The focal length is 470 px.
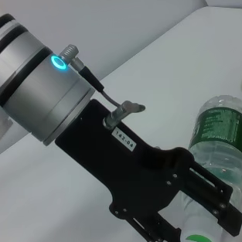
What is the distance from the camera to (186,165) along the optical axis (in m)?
0.343

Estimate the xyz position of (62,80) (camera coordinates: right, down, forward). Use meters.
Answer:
(-0.040, -0.028, 0.327)

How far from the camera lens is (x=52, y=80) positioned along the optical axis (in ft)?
1.060

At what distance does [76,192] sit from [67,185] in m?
0.032

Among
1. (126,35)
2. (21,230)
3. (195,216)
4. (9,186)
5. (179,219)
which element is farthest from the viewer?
(126,35)

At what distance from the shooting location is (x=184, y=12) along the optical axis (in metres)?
0.917

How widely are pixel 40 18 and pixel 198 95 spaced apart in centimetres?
34.3

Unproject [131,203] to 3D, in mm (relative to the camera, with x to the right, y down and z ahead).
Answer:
(8, 64, 362)

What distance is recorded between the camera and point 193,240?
14.62 inches

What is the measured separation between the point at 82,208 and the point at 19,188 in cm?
16.8

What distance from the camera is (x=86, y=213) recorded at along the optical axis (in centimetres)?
55.5

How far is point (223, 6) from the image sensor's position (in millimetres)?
858

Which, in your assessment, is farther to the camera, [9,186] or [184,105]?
[9,186]

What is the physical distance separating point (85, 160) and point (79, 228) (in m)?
0.208

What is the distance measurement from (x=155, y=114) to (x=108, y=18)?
28.6cm

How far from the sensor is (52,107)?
32.2 centimetres

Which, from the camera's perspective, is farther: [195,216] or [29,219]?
[29,219]

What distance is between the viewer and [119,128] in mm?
350

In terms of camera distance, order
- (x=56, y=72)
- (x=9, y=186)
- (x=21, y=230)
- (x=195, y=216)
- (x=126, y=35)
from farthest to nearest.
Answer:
(x=126, y=35)
(x=9, y=186)
(x=21, y=230)
(x=195, y=216)
(x=56, y=72)

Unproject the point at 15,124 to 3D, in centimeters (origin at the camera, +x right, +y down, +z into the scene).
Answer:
(-19.2, 0.6, 87.3)

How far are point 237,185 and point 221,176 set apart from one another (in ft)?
0.056

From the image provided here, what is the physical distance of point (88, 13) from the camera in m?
0.854

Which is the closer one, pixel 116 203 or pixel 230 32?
pixel 116 203
